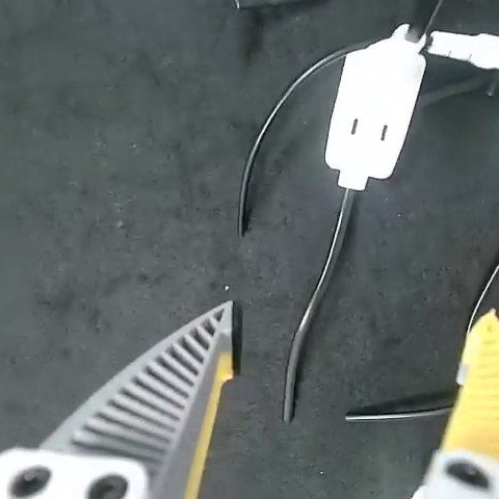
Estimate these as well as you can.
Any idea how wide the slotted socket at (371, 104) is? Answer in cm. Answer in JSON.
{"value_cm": 3.1}
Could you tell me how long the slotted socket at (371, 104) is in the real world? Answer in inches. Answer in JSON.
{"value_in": 2.5}
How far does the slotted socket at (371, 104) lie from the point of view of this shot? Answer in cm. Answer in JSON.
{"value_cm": 18.5}
